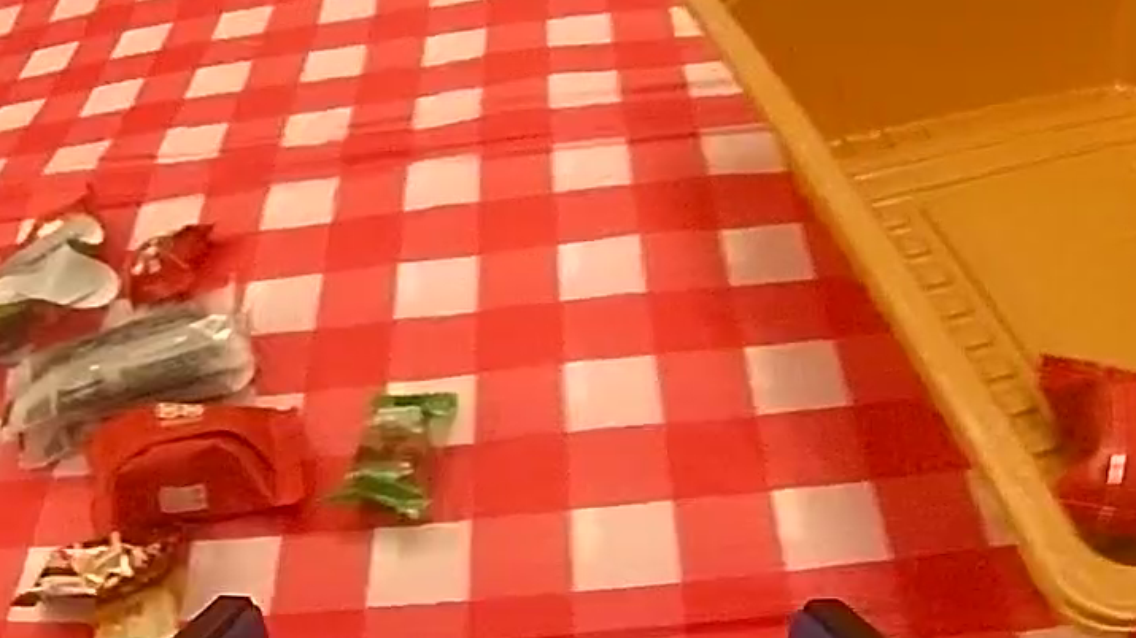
(1) Suppose you trimmed away the right half of the picture. Would most of the orange tray at x=1073, y=137 remain?
Solution: no
(2) Between the orange tray at x=1073, y=137 and the image centre, which has the smaller pixel x-coordinate, the object or the centre?
Solution: the centre
